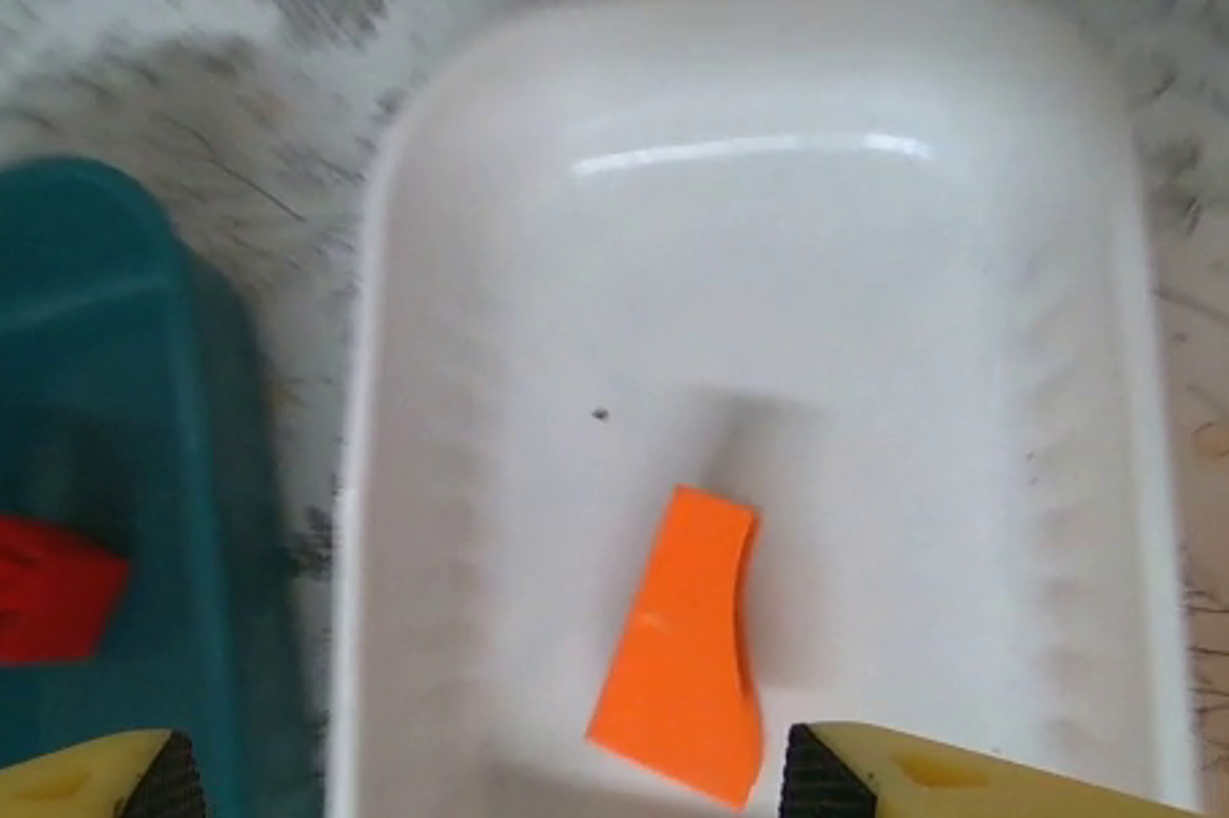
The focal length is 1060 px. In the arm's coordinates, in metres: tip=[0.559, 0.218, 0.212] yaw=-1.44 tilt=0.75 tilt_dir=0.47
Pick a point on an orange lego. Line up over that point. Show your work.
Orange lego: pixel (679, 705)
Where the gripper would land: (698, 701)
Offset right in the image ≈ -0.004 m
Offset up in the image ≈ -0.001 m
Image right, in the arm's axes = (cos(yaw), sin(yaw)) = (cos(-1.44), sin(-1.44)) = (0.130, -0.991)
Image up, in the arm's axes = (-sin(yaw), cos(yaw)) = (0.991, 0.130)
Move = offset right × image right + offset up × image up = -0.004 × (0.130, -0.991) + (-0.001) × (0.991, 0.130) = (-0.002, 0.004) m
Goal = tip + move = (0.559, 0.218) + (-0.002, 0.004) = (0.557, 0.222) m
Length of the move = √((-0.002)² + 0.004²) = 0.004 m
Lined up to begin with (within 0.02 m)? 0.004 < 0.02, so yes
